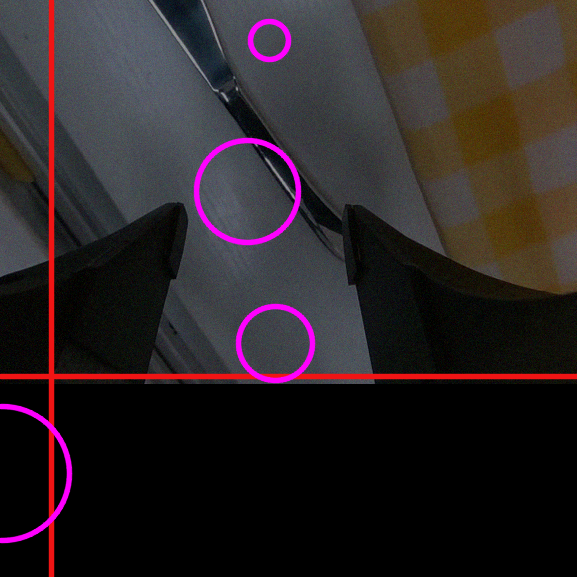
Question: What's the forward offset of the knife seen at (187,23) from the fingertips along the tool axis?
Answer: 69 mm.

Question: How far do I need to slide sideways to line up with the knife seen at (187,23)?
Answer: Left by 33 mm.

